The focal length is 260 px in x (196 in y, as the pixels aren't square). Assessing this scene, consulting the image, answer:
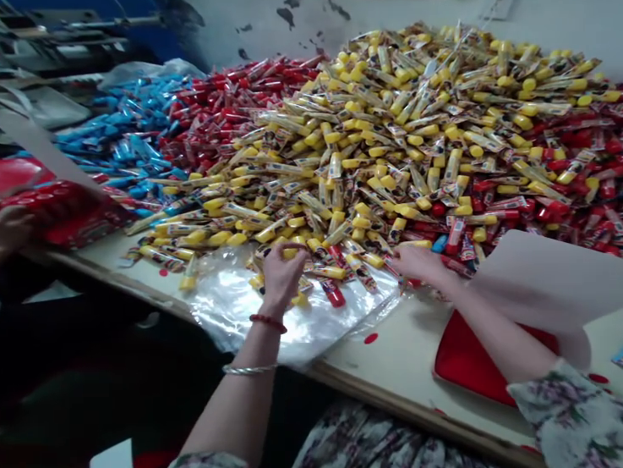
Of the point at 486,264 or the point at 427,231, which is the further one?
the point at 427,231

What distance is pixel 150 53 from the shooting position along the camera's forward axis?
135.3cm

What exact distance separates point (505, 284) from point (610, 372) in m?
0.303

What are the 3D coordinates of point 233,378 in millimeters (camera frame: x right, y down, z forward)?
(-80, 215, 358)

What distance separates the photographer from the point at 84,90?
54.09 inches

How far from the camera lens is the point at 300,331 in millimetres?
516

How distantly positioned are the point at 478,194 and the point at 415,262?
33.0cm

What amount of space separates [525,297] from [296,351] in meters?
0.375

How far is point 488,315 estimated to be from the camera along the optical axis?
0.299 meters

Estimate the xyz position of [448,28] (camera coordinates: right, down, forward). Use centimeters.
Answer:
(40.8, -84.2, 65.7)

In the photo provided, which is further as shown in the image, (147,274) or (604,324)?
(147,274)

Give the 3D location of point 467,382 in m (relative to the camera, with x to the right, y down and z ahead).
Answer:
(0.226, 0.285, 0.367)

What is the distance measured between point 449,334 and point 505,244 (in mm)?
224

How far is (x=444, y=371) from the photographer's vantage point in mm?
389

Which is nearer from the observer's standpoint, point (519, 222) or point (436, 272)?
point (436, 272)

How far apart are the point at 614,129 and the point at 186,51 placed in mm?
1832

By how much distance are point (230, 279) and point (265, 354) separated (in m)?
0.279

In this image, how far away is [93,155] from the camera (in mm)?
1097

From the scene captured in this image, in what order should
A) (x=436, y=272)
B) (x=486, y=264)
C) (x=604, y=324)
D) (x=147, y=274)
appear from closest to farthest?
(x=486, y=264) → (x=436, y=272) → (x=604, y=324) → (x=147, y=274)

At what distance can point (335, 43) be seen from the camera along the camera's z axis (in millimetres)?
970

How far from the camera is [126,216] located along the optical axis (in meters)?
0.851

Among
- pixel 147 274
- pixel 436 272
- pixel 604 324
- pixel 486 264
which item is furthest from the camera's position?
pixel 147 274

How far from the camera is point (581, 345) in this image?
33.7 cm
